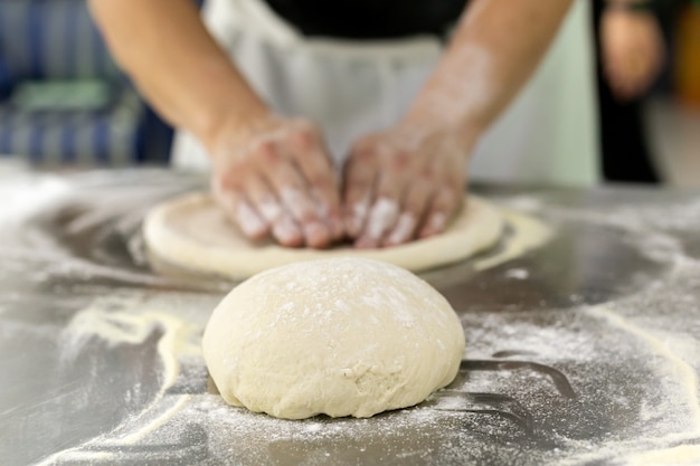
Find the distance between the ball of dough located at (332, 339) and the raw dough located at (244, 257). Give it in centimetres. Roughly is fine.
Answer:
22 cm.
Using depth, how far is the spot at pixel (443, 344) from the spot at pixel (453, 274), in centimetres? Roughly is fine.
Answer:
19 cm.
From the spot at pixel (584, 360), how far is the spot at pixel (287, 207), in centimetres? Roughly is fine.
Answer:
30 cm.
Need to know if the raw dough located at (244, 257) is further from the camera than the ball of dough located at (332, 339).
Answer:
Yes.
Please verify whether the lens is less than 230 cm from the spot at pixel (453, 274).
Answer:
Yes.
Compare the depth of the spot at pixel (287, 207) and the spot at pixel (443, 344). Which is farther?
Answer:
The spot at pixel (287, 207).
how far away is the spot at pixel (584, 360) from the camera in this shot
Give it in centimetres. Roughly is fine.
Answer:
82 cm.
